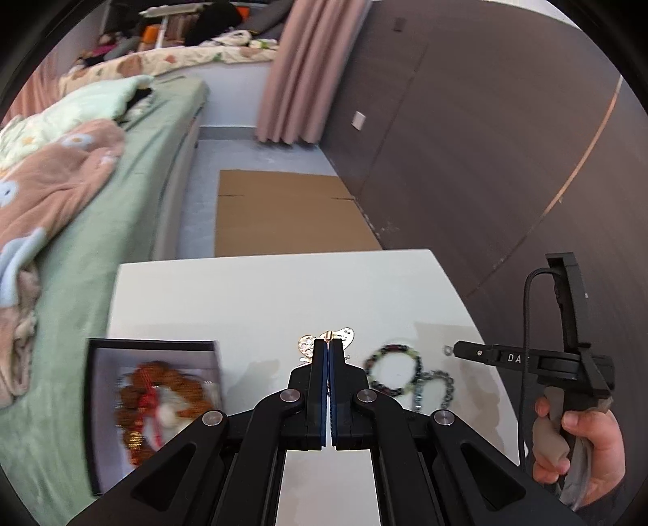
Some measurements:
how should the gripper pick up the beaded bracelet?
pinch it gently by one edge

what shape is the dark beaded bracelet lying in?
a round loop

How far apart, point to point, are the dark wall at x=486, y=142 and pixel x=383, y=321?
roughly 659 mm

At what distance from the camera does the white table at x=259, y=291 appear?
roughly 252 mm

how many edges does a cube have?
a cube has 12 edges.

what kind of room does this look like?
it looks like a bedroom, with a bed along the left side and a pink curtain at the back.

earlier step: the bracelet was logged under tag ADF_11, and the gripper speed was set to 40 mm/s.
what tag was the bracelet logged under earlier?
the bracelet was logged under tag ADF_11.

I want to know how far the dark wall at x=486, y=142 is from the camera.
roughly 534 mm

